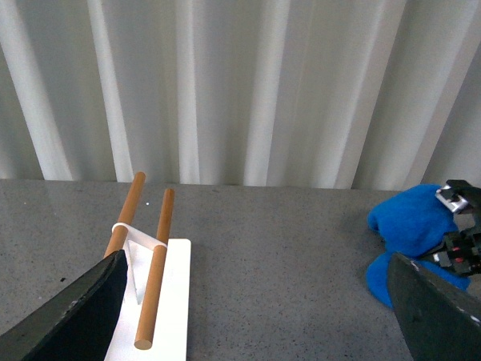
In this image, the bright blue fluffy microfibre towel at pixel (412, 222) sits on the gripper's right.
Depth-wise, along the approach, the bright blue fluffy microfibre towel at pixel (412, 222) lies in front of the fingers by 27.2 cm.
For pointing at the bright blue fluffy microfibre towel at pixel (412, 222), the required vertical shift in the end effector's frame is down.
